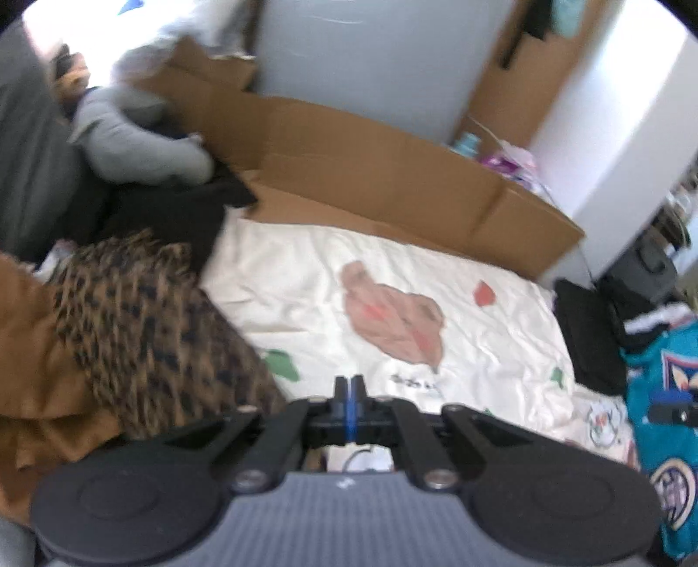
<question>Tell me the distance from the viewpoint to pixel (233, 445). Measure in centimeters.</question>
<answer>Approx. 7.1 centimeters.</answer>
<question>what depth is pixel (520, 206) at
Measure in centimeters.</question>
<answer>Approx. 57.2 centimeters.</answer>
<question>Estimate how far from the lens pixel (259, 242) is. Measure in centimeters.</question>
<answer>Approx. 49.9 centimeters.</answer>
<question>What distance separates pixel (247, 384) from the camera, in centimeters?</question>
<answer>Approx. 28.2 centimeters.</answer>
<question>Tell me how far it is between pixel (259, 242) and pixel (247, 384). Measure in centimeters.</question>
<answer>Approx. 28.1 centimeters.</answer>
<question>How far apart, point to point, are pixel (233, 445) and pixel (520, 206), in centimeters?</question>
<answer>Approx. 66.8 centimeters.</answer>
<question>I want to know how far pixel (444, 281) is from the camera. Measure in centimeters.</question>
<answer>Approx. 59.0 centimeters.</answer>
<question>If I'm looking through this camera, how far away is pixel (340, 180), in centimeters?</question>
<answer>Approx. 67.3 centimeters.</answer>
